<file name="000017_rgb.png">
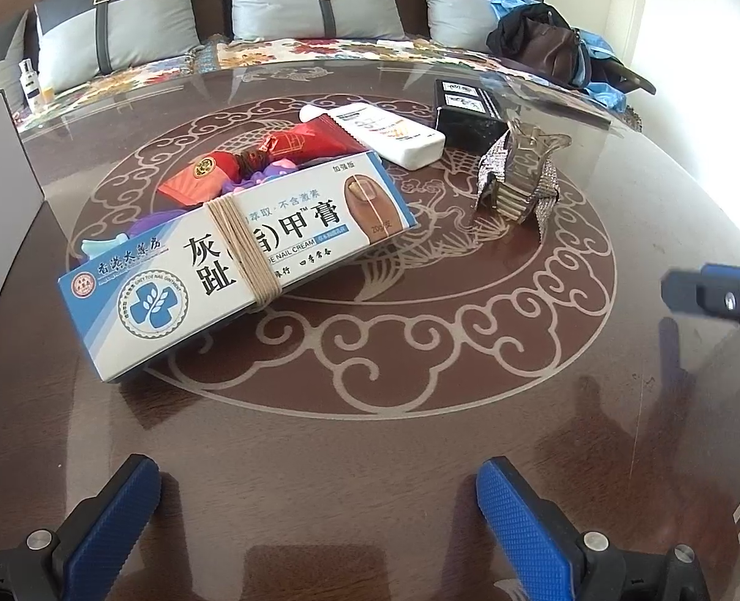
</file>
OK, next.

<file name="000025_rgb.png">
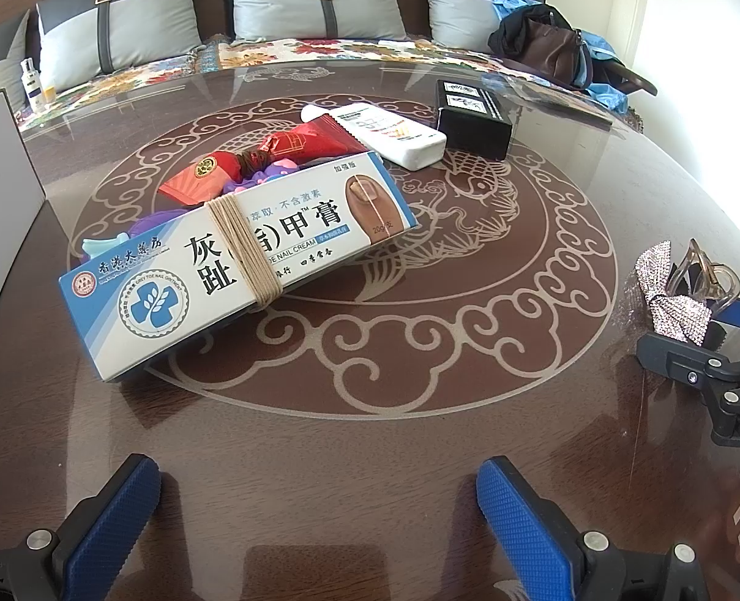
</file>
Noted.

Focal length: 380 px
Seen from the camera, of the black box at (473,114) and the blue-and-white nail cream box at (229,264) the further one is the black box.
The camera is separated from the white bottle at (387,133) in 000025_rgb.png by 24 centimeters.
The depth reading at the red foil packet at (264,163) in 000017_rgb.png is 20 centimeters.
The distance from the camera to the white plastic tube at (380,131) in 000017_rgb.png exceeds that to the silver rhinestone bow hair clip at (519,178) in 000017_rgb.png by 4 centimeters.
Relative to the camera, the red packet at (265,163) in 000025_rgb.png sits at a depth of 20 centimeters.
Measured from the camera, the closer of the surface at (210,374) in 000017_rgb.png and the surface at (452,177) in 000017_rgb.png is the surface at (210,374) in 000017_rgb.png.
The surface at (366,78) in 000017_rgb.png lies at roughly 40 centimeters from the camera.
